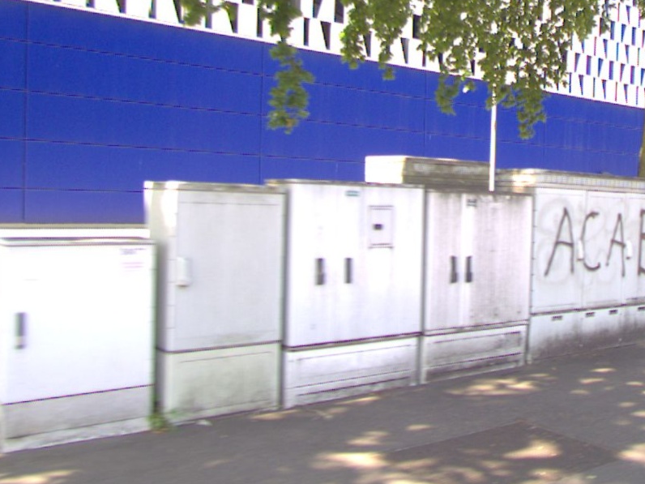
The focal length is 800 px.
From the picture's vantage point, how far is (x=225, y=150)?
70.0ft

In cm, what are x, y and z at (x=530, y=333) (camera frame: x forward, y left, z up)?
(673, -178, -76)

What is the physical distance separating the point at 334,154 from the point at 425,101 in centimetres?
377

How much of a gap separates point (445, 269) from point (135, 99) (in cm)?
1531

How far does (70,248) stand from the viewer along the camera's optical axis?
4.69 metres

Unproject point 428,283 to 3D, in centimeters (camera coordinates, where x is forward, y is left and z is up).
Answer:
(607, -81, -30)

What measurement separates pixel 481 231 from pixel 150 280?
2.57 m

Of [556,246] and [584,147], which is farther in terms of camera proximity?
[584,147]

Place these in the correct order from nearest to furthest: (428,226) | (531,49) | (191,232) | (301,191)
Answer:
(191,232), (301,191), (428,226), (531,49)

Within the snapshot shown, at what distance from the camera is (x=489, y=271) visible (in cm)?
634

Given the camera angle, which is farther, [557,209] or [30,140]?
[30,140]

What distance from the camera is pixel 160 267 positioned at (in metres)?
5.10

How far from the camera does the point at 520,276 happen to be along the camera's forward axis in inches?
258

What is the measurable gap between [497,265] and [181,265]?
8.69 ft

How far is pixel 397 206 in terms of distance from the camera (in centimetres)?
584

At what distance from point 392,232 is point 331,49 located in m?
17.6

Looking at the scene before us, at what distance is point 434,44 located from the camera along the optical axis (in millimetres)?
10854

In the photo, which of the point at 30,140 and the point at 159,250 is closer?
the point at 159,250

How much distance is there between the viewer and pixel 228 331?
5.17 m

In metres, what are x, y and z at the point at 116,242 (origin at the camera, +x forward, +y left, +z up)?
(4.78, 1.14, 0.00)

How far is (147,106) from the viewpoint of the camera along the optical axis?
20.2m

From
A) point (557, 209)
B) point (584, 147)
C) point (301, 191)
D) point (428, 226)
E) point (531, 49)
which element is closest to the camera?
point (301, 191)

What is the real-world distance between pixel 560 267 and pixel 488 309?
951 millimetres
